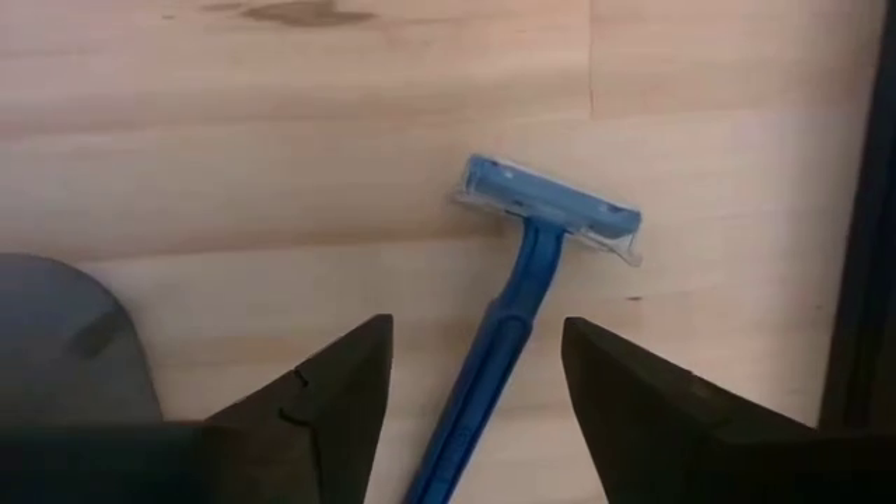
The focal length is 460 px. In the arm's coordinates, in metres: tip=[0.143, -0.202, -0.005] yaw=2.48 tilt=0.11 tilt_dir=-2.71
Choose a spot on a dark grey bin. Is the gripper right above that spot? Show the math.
Dark grey bin: at (58, 336)
Where the gripper would land: (487, 331)
Gap right in the picture ~ -0.090 m
Gap up in the picture ~ 0.006 m
Picture right, in the arm's axes = (cos(yaw), sin(yaw)) = (cos(2.48), sin(2.48)) = (-0.789, 0.614)
Picture up, in the arm's axes = (-sin(yaw), cos(yaw)) = (-0.614, -0.789)
Move = gap right * picture right + gap up * picture up = -0.090 * (-0.789, 0.614) + 0.006 * (-0.614, -0.789) = (0.067, -0.060) m
New position = tip + move = (0.143, -0.202) + (0.067, -0.060) = (0.210, -0.262) m
Distance to move = sqrt(0.067**2 + (-0.060)**2) = 0.090 m
Lined up (within 0.02 m)? 0.090 >= 0.02, so no
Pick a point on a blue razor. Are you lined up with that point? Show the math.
Blue razor: at (525, 303)
Where the gripper would land: (487, 331)
Gap right in the picture ~ 0.008 m
Gap up in the picture ~ 0.009 m
Picture right, in the arm's axes = (cos(yaw), sin(yaw)) = (cos(2.48), sin(2.48)) = (-0.789, 0.614)
Picture up, in the arm's axes = (-sin(yaw), cos(yaw)) = (-0.614, -0.789)
Move = gap right * picture right + gap up * picture up = 0.008 * (-0.789, 0.614) + 0.009 * (-0.614, -0.789) = (-0.012, -0.002) m
New position = tip + move = (0.143, -0.202) + (-0.012, -0.002) = (0.131, -0.204) m
Distance to move = sqrt((-0.012)**2 + (-0.002)**2) = 0.012 m
Lined up (within 0.02 m)? 0.012 < 0.02, so yes
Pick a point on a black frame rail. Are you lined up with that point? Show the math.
Black frame rail: at (861, 210)
Where the gripper would land: (487, 331)
Gap right in the picture ~ 0.095 m
Gap up in the picture ~ 0.027 m
Picture right, in the arm's axes = (cos(yaw), sin(yaw)) = (cos(2.48), sin(2.48)) = (-0.789, 0.614)
Picture up, in the arm's axes = (-sin(yaw), cos(yaw)) = (-0.614, -0.789)
Move = gap right * picture right + gap up * picture up = 0.095 * (-0.789, 0.614) + 0.027 * (-0.614, -0.789) = (-0.092, 0.037) m
New position = tip + move = (0.143, -0.202) + (-0.092, 0.037) = (0.051, -0.165) m
Distance to move = sqrt((-0.092)**2 + 0.037**2) = 0.099 m
Lined up (within 0.02 m)? 0.099 >= 0.02, so no
